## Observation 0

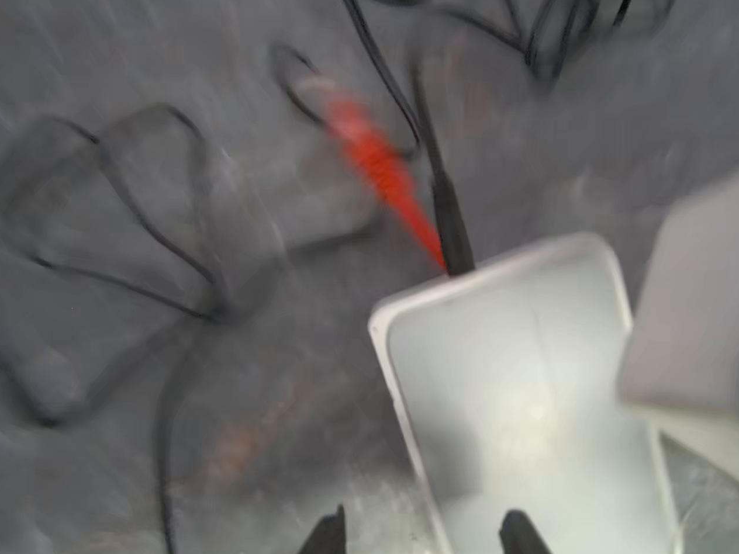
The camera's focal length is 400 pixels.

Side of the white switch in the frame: right.
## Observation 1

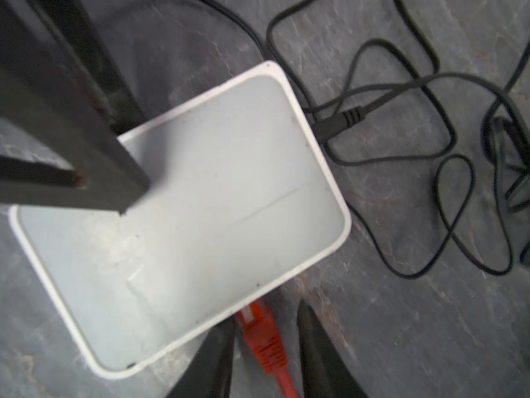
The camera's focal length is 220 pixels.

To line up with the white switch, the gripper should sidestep left.
